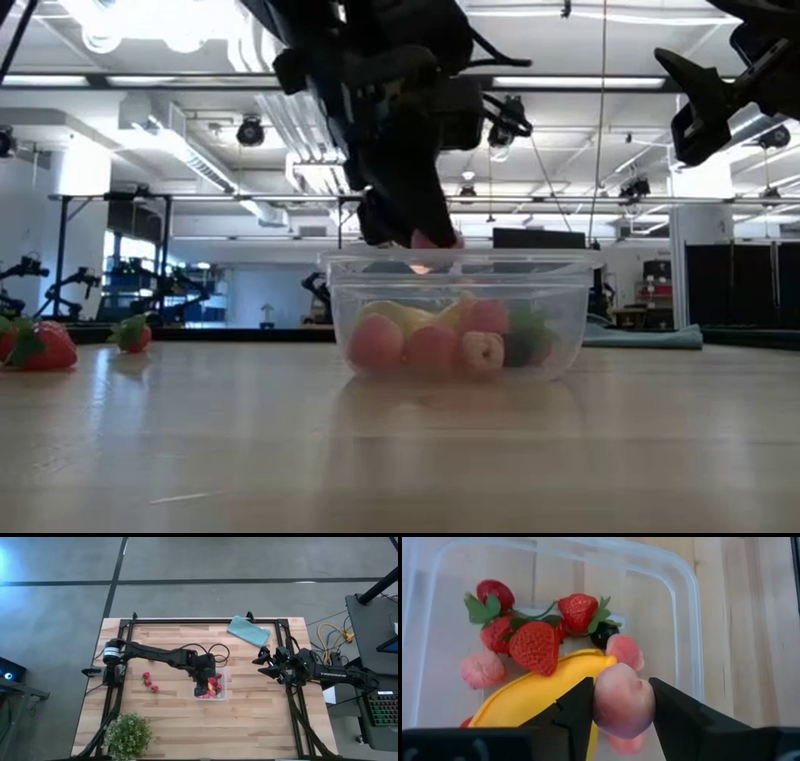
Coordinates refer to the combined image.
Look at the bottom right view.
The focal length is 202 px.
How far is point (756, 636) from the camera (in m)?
0.23
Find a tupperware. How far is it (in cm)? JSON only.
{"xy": [685, 630], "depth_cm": 19.8}
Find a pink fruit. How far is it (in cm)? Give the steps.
Position in the image: (623, 700)
Edge pixels: (624, 663), (624, 739)
Size in pixels = 739 − 663 = 76 px
Real size ≈ 3.4 cm
Depth = focal length × real size ÷ size in pixels = 202 × 3.4 ÷ 76 = 9.0 cm
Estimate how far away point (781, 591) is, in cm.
25.7
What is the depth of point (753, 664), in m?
0.23
